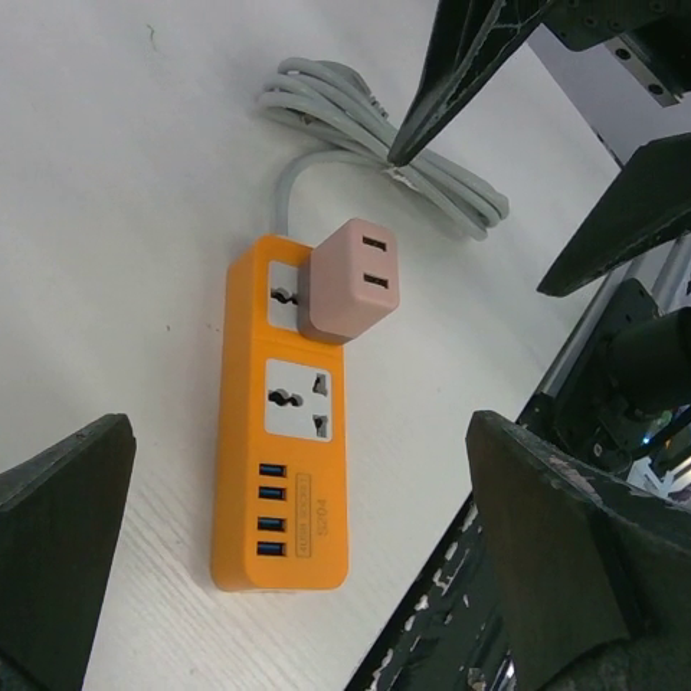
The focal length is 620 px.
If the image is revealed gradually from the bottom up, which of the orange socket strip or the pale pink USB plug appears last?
the pale pink USB plug

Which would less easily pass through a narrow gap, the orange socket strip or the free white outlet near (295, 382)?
the orange socket strip

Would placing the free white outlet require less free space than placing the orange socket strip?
yes

